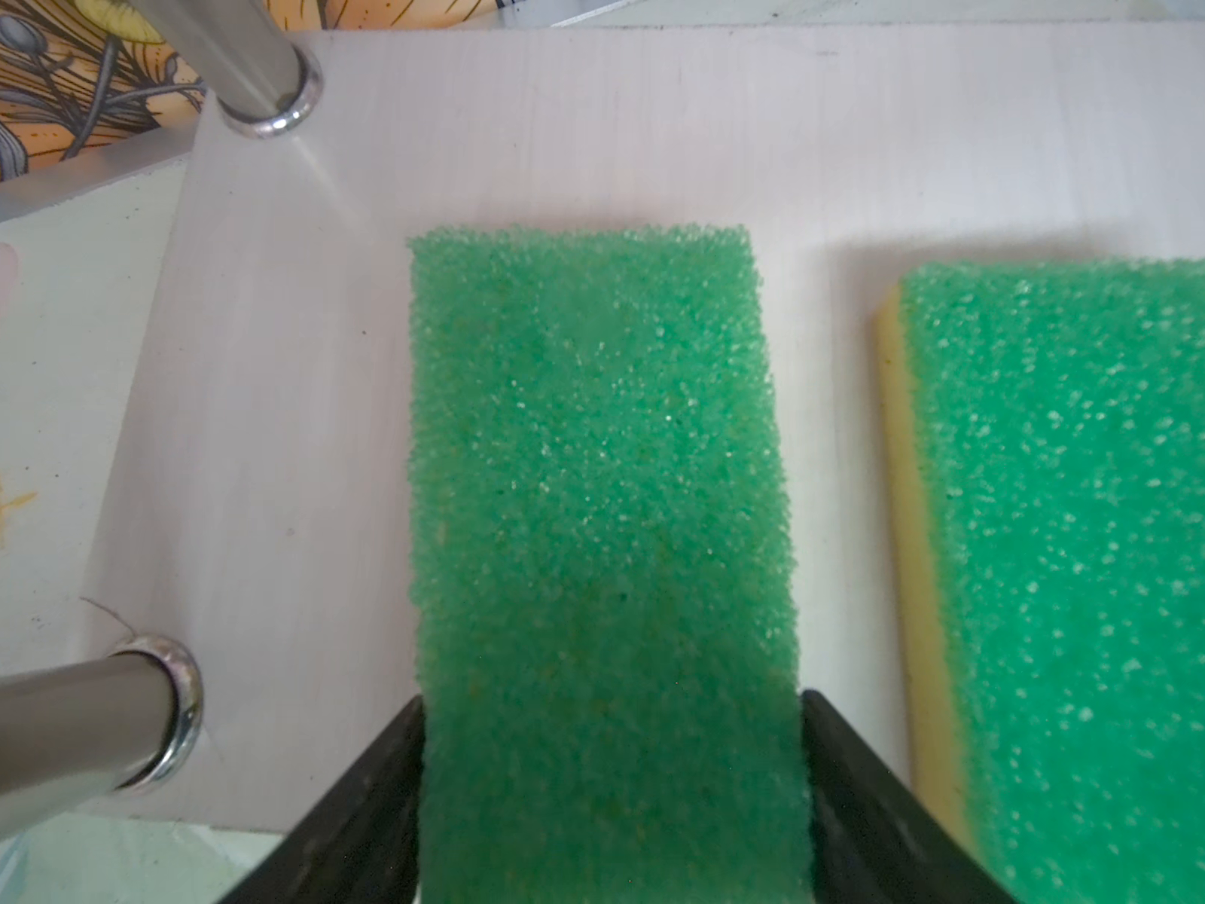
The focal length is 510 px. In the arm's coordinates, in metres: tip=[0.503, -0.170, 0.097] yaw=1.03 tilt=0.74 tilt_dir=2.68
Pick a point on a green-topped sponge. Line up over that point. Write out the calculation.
Green-topped sponge: pixel (1136, 685)
Spot straight below the gripper: (614, 729)
Gap right in the image ≈ 0.091 m
Gap up in the image ≈ 0.008 m
Image right, in the arm's axes = (cos(yaw), sin(yaw)) = (cos(1.03), sin(1.03)) = (0.515, 0.857)
Image up, in the arm's axes = (-sin(yaw), cos(yaw)) = (-0.857, 0.515)
Move = gap right × image right + gap up × image up = 0.091 × (0.515, 0.857) + 0.008 × (-0.857, 0.515) = (0.040, 0.082) m
Goal = tip + move = (0.503, -0.170) + (0.040, 0.082) = (0.543, -0.088) m
Length of the move = √(0.040² + 0.082²) = 0.091 m
Lined up already (within 0.02 m)? 0.091 ≥ 0.02, so no
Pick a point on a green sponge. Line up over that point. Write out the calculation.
Green sponge: pixel (603, 554)
Spot straight below the gripper: (614, 729)
Gap right in the image ≈ -0.001 m
Gap up in the image ≈ 0.029 m
Image right, in the arm's axes = (cos(yaw), sin(yaw)) = (cos(1.03), sin(1.03)) = (0.515, 0.857)
Image up, in the arm's axes = (-sin(yaw), cos(yaw)) = (-0.857, 0.515)
Move = gap right × image right + gap up × image up = -0.001 × (0.515, 0.857) + 0.029 × (-0.857, 0.515) = (-0.025, 0.014) m
Goal = tip + move = (0.503, -0.170) + (-0.025, 0.014) = (0.478, -0.156) m
Length of the move = √((-0.025)² + 0.014²) = 0.029 m
Lined up already (within 0.02 m)? 0.029 ≥ 0.02, so no
